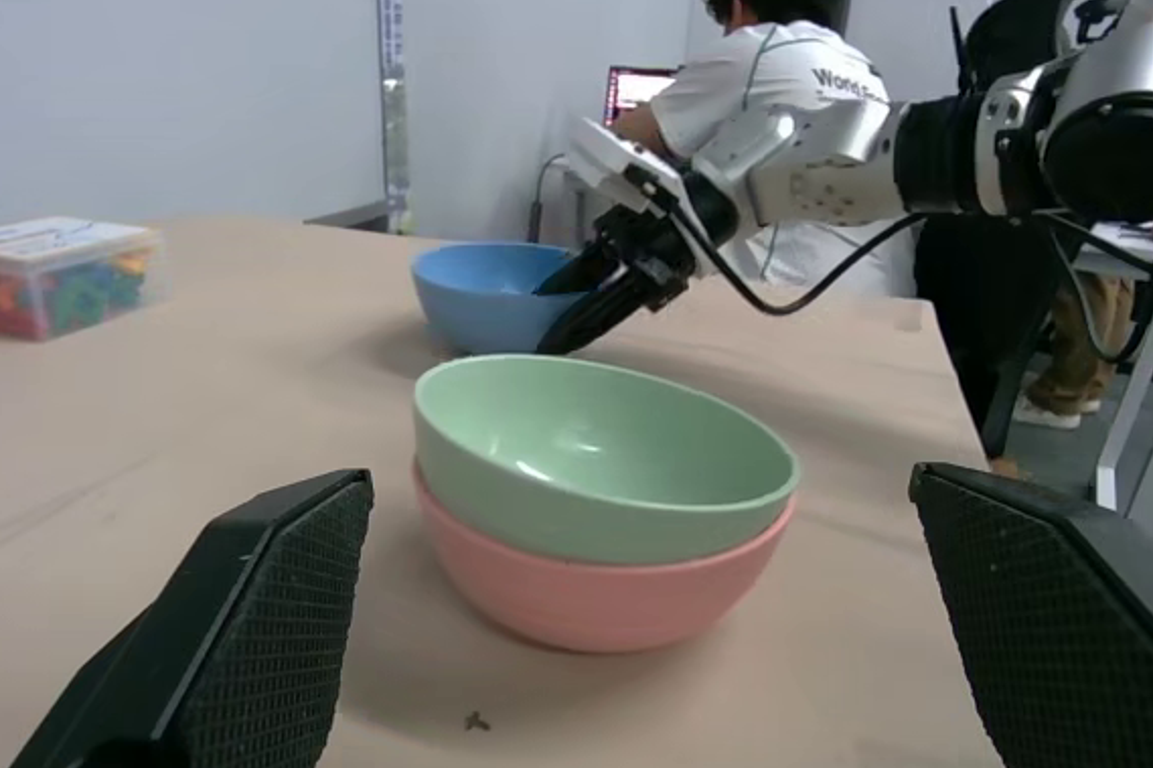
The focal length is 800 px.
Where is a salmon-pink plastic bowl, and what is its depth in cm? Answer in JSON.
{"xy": [600, 588], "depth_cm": 22.1}
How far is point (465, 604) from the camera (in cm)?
28.8
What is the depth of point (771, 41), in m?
1.268
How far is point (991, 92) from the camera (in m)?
0.372
